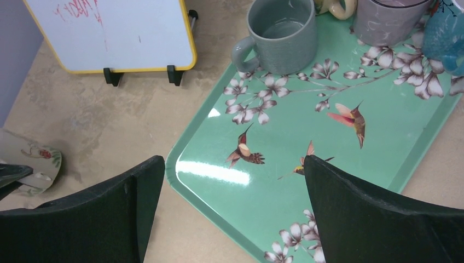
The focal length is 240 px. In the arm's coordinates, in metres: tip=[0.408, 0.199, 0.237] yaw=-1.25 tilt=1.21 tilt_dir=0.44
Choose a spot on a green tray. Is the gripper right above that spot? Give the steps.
Green tray: at (253, 204)
Going straight down, the gripper lands at: (280, 187)
Gap right in the image ≈ -0.041 m
Gap up in the image ≈ -0.023 m
Image right, in the arm's axes = (cos(yaw), sin(yaw)) = (cos(-1.25), sin(-1.25)) = (0.315, -0.949)
Image up, in the arm's axes = (-sin(yaw), cos(yaw)) = (0.949, 0.315)
Move = gap right × image right + gap up × image up = -0.041 × (0.315, -0.949) + (-0.023) × (0.949, 0.315) = (-0.035, 0.032) m
Target = tip + move = (0.408, 0.199) + (-0.035, 0.032) = (0.373, 0.231) m
Distance to move = √((-0.035)² + 0.032²) = 0.047 m
Lined up (within 0.02 m)? 0.047 ≥ 0.02, so no
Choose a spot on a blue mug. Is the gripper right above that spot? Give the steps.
Blue mug: at (444, 33)
Going straight down, the gripper lands at: (280, 187)
Gap right in the image ≈ 0.210 m
Gap up in the image ≈ 0.165 m
Image right, in the arm's axes = (cos(yaw), sin(yaw)) = (cos(-1.25), sin(-1.25)) = (0.315, -0.949)
Image up, in the arm's axes = (-sin(yaw), cos(yaw)) = (0.949, 0.315)
Move = gap right × image right + gap up × image up = 0.210 × (0.315, -0.949) + 0.165 × (0.949, 0.315) = (0.223, -0.147) m
Target = tip + move = (0.408, 0.199) + (0.223, -0.147) = (0.631, 0.052) m
Distance to move = √(0.223² + (-0.147)²) = 0.267 m
Lined up (within 0.02 m)? 0.267 ≥ 0.02, so no
